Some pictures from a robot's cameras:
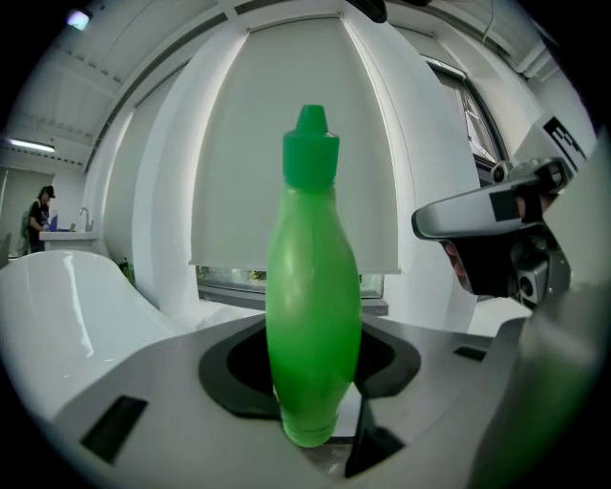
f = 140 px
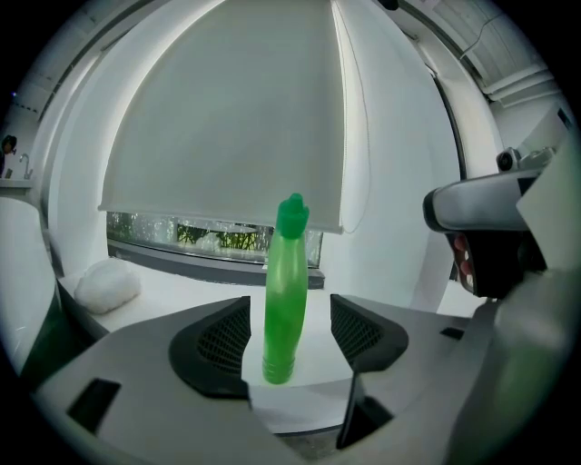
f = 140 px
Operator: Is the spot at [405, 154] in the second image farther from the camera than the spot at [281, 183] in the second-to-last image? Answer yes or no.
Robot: no
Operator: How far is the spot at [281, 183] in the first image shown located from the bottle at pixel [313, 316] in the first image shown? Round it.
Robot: 44 centimeters
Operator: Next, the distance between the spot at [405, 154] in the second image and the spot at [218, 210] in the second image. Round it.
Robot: 35 centimeters
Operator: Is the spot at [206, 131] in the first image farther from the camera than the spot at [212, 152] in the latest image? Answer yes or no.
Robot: yes
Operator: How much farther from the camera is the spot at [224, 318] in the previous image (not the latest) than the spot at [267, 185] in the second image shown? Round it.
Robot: 8 centimeters
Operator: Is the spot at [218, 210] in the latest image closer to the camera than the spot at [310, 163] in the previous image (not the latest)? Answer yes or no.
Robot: no
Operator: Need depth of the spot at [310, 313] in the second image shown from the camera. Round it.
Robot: 29 centimeters
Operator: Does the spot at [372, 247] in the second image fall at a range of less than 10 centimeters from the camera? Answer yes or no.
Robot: no
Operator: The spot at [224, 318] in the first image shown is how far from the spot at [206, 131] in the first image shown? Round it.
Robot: 78 centimeters
